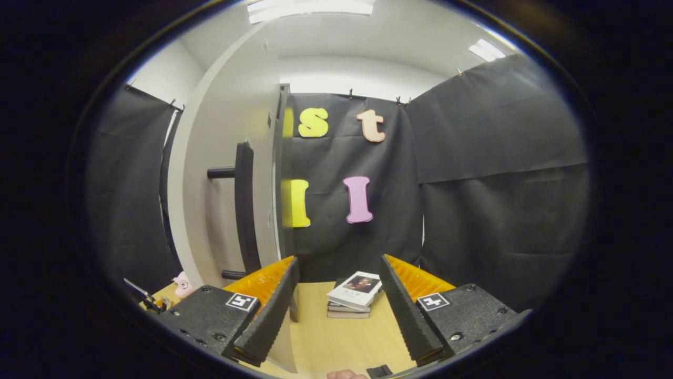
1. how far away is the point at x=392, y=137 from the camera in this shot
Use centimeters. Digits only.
89.2
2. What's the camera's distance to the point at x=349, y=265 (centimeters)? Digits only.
87.4
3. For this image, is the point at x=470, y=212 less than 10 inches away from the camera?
no
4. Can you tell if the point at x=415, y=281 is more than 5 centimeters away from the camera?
yes
